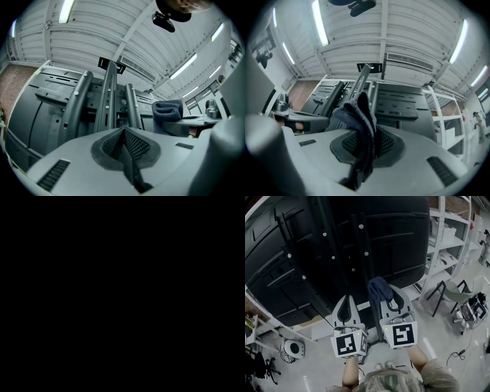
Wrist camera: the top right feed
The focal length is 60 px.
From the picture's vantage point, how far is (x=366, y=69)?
0.438 meters

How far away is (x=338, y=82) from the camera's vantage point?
0.315m

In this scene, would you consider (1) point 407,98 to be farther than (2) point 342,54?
No

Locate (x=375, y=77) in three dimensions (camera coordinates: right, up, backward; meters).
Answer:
(0.227, 0.643, -1.845)

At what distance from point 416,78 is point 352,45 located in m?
1.874

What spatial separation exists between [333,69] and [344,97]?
2.412 meters

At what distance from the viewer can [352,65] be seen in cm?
174.0

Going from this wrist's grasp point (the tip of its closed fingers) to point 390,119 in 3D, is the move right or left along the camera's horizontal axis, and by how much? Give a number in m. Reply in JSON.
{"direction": "right", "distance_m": 0.102}

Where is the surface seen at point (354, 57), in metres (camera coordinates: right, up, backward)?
(-0.434, 1.153, -1.514)

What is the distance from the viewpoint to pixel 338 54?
4.786 ft

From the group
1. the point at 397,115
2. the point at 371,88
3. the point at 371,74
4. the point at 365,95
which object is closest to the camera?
the point at 365,95

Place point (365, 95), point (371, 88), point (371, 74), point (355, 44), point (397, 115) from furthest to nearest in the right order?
point (371, 74) > point (355, 44) > point (371, 88) > point (397, 115) > point (365, 95)

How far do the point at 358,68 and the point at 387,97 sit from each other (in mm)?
478

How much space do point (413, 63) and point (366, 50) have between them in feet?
3.915

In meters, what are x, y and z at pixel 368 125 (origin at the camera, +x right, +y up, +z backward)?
(0.000, -0.038, -0.073)

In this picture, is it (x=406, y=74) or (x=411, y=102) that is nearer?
(x=411, y=102)

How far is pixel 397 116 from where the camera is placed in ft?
0.726

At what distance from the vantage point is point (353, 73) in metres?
2.005

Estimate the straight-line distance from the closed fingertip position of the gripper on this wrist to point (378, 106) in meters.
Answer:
0.156

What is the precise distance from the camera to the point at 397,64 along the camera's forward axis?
3.728ft

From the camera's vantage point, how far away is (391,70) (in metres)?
1.283

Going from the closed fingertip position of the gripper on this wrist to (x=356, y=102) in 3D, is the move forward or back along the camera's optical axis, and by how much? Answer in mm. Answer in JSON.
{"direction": "back", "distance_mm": 34}

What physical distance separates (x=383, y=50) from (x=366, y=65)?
985 mm

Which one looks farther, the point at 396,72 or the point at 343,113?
the point at 396,72

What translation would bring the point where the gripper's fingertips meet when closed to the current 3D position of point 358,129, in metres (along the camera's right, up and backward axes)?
(-0.008, 0.005, 0.028)

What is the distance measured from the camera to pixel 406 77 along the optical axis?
1272 mm

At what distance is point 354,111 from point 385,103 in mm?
210
